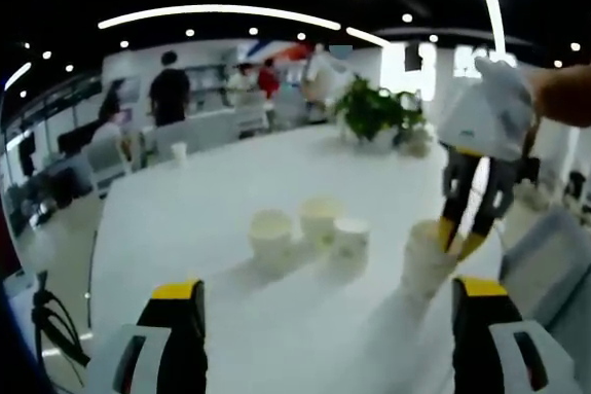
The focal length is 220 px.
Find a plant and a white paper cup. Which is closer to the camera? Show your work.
Plant: pixel (369, 110), depth ≈ 80.4 cm
White paper cup: pixel (319, 211), depth ≈ 33.4 cm
Comparison: 33.4 < 80.4
Closer: white paper cup
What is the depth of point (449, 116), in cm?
14.0
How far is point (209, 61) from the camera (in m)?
3.817
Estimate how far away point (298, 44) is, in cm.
510.1
